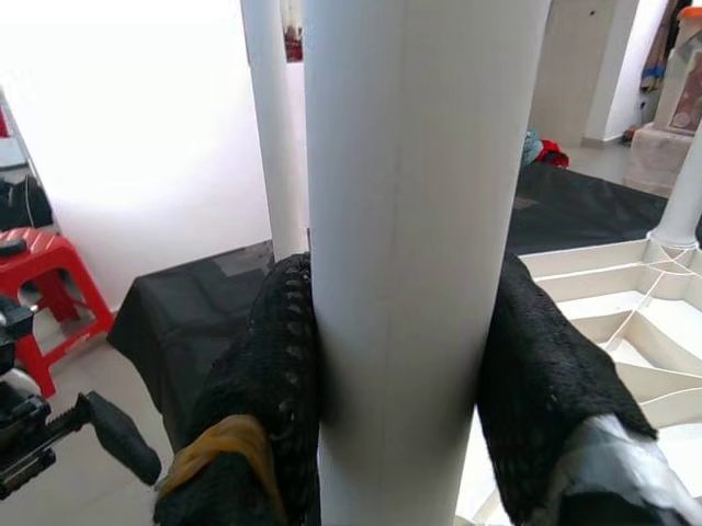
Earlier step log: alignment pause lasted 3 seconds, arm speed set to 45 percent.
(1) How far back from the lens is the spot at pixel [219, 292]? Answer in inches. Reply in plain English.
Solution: 20.9in.
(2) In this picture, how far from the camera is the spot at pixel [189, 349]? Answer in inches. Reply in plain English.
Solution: 17.6in from the camera.
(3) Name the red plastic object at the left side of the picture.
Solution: a stool
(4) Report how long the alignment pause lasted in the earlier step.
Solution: 3 seconds
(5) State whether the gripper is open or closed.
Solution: closed around an object
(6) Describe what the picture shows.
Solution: Two dark gripper fingers hold a thick white cylindrical post in a room with black sheeting, a red stool and a white ribbed plastic piece.
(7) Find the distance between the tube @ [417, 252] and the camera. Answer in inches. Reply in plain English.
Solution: Close to 2.3in.
